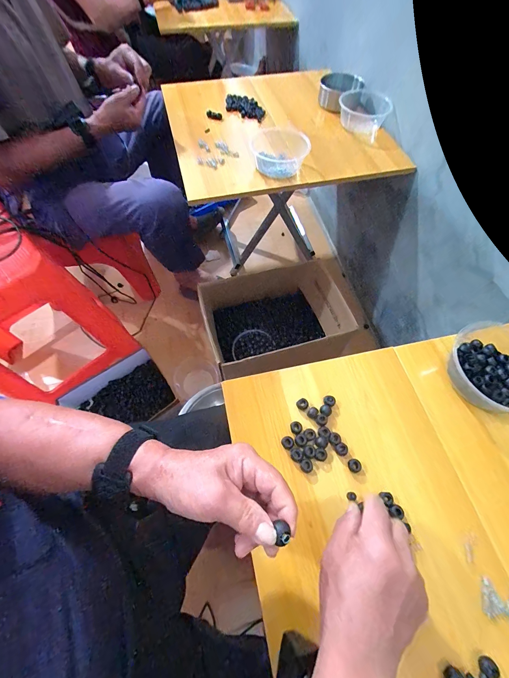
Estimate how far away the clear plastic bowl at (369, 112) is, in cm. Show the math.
Edges: (340, 110), (392, 110)
Physical size ≈ 15.2 cm
Apparent size = 392 − 340 = 52 px
Focal length ≈ 280 px
Distance = focal length × physical size / apparent size = 280 × 15.2 / 52 = 81.8 cm
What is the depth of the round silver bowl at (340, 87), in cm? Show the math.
Edges: (319, 86), (364, 86)
Physical size ≈ 13.7 cm
Apparent size = 364 − 319 = 45 px
Distance = focal length × physical size / apparent size = 280 × 13.7 / 45 = 85.2 cm
